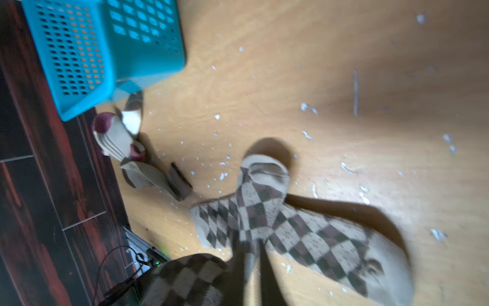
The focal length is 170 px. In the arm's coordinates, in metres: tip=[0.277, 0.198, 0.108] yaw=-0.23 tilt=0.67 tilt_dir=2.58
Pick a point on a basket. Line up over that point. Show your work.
Basket: at (109, 46)
Going straight down, the gripper lands at: (307, 183)
Offset right in the image: about -0.141 m
Offset up in the image: about 0.116 m
Image right, in the arm's axes = (cos(yaw), sin(yaw)) = (cos(-0.23), sin(-0.23)) = (0.974, -0.228)
Image up, in the arm's axes = (-sin(yaw), cos(yaw)) = (0.228, 0.974)
Move = offset right * image right + offset up * image up = -0.141 * (0.974, -0.228) + 0.116 * (0.228, 0.974) = (-0.111, 0.145) m
New position = tip + move = (0.277, 0.198) + (-0.111, 0.145) = (0.166, 0.343) m
Distance to move = sqrt((-0.111)^2 + 0.145^2) = 0.183 m
Lined up before the move (within 0.02 m)? 0.183 >= 0.02, so no
